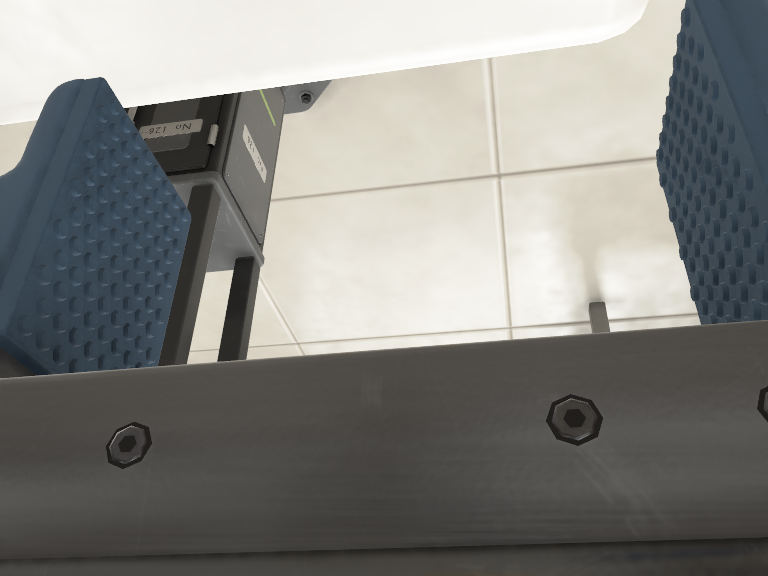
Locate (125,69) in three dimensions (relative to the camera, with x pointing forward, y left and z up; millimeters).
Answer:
(272, 101, 85)

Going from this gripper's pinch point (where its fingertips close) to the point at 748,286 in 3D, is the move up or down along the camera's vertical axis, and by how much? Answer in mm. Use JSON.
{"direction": "down", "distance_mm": 30}

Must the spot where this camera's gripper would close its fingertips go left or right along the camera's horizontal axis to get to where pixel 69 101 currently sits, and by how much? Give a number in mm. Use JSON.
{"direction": "left", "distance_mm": 54}

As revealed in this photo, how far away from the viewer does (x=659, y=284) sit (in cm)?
171.2

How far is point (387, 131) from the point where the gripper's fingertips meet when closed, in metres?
1.223

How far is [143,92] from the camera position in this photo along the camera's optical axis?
0.928 feet

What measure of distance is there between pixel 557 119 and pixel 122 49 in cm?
112.7

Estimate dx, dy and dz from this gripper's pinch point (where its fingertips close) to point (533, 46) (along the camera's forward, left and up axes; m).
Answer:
(0.134, -0.054, 0.060)

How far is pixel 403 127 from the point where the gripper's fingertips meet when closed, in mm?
1216

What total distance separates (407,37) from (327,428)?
218 millimetres

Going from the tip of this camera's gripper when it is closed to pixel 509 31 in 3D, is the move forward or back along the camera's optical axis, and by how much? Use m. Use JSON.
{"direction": "forward", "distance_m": 0.126}

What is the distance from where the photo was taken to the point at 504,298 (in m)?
1.779

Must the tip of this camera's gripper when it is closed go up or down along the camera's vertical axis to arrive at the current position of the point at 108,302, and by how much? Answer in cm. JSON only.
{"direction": "down", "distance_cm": 3.3}

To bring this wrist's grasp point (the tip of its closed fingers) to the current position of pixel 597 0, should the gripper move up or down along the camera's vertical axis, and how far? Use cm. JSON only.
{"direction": "up", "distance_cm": 6.9}

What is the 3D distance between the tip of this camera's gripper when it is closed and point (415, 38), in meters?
0.144

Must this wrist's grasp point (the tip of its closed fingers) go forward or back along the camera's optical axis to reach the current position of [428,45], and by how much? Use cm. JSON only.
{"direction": "forward", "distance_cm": 13.2}

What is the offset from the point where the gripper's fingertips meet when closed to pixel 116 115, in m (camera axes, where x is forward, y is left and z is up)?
(-0.004, 0.049, 0.000)

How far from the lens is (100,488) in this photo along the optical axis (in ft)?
0.222

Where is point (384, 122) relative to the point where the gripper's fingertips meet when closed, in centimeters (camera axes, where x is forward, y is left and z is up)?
(117.6, 0.1, 27.8)

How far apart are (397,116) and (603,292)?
0.768 metres
